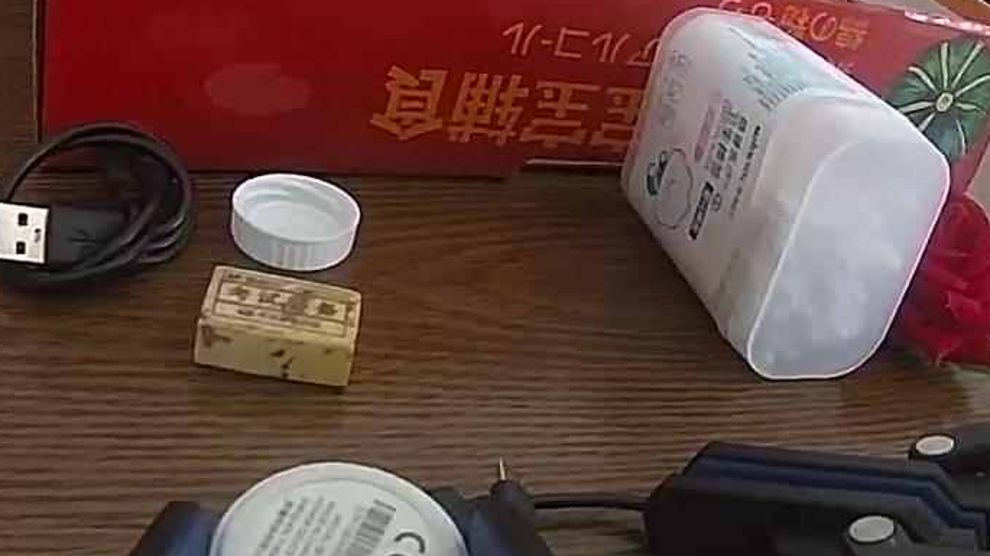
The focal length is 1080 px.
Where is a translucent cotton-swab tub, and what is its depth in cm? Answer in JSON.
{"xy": [784, 197], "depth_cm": 22.4}
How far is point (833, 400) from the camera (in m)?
0.240
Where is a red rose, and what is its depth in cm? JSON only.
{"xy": [964, 283], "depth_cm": 24.9}
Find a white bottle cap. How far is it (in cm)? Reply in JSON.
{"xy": [297, 221], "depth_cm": 25.1}
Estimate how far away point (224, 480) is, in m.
0.192
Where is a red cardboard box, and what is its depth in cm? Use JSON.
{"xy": [350, 81], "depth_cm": 27.4}
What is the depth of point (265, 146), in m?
0.280
